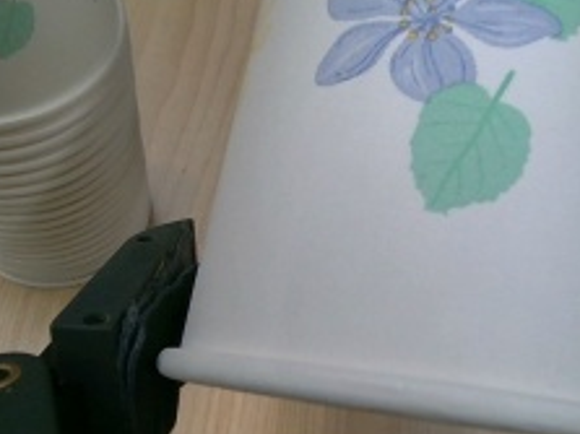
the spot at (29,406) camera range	6.1 centimeters
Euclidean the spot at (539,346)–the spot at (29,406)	5.6 centimeters
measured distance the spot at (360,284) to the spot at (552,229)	2.4 centimeters
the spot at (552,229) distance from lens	6.5 centimeters
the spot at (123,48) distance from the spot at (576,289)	13.6 centimeters
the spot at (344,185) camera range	7.0 centimeters
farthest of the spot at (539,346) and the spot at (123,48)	the spot at (123,48)
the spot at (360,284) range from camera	6.6 centimeters
